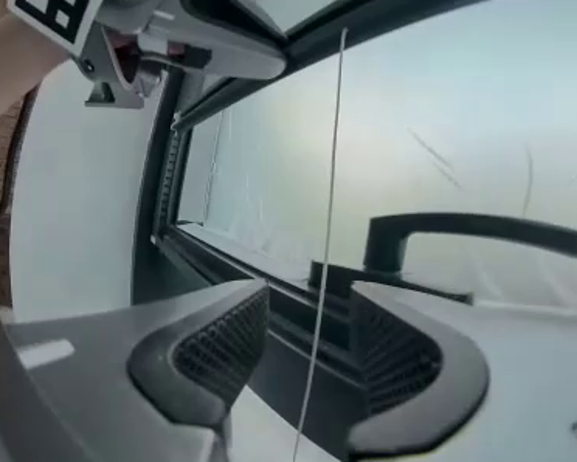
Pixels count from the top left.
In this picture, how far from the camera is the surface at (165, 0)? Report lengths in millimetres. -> 93 mm
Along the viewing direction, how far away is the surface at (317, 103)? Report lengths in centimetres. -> 23.3 cm
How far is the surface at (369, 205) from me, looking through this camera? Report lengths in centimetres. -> 19.1 cm
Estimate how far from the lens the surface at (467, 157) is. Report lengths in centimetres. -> 12.9 cm
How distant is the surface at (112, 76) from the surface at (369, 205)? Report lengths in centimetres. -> 22.0 cm
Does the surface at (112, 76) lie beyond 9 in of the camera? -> no
